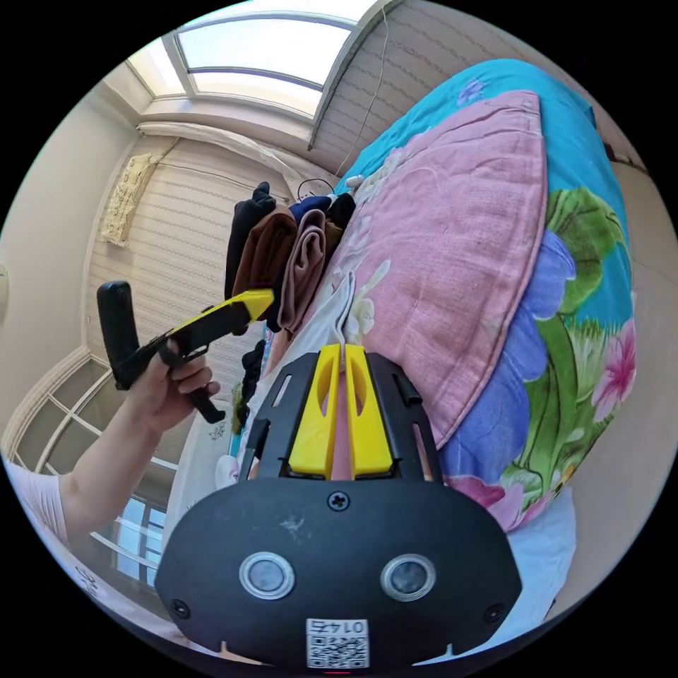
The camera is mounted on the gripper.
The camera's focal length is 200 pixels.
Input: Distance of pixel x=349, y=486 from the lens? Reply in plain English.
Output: The distance from the camera to pixel x=349, y=486 comes out to 0.048 m.
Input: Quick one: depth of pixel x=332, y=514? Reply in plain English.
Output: From the viewpoint of this photo, pixel x=332, y=514 is 0.041 m away.
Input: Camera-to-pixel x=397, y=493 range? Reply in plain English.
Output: Pixel x=397, y=493 appears at a camera distance of 0.045 m.
